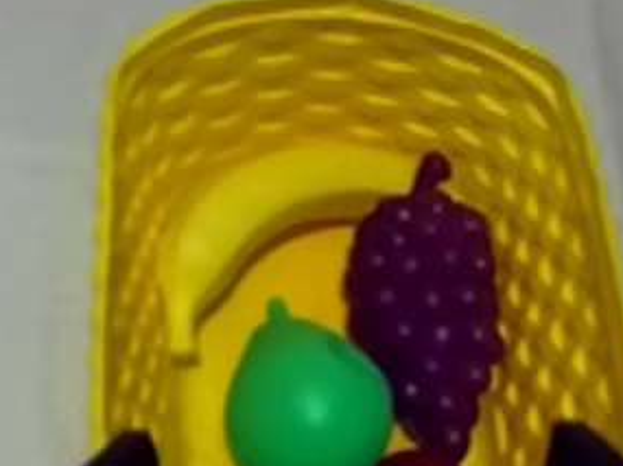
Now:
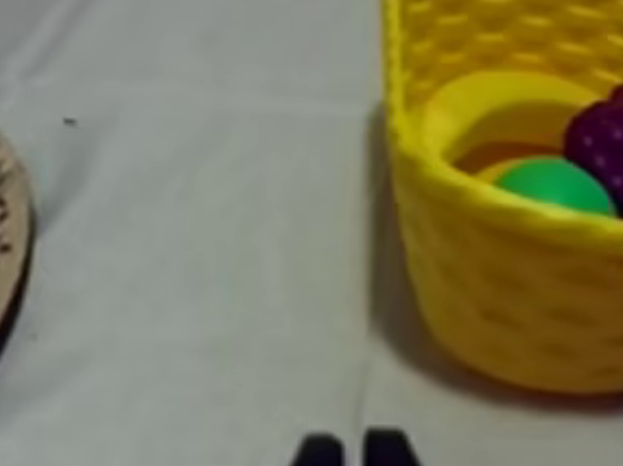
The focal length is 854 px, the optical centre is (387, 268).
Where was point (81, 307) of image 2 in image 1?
out of view
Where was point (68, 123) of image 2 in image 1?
out of view
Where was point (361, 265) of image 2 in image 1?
hidden
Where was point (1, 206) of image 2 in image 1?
out of view
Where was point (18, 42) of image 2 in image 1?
out of view
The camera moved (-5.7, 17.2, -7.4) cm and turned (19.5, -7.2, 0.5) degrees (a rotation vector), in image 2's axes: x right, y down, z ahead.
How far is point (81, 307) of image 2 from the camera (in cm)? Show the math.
Match in image 1: out of view, so can't triangulate
Estimated depth: about 34.6 cm
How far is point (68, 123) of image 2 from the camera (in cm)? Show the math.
Match in image 1: out of view, so can't triangulate
Estimated depth: about 43.4 cm
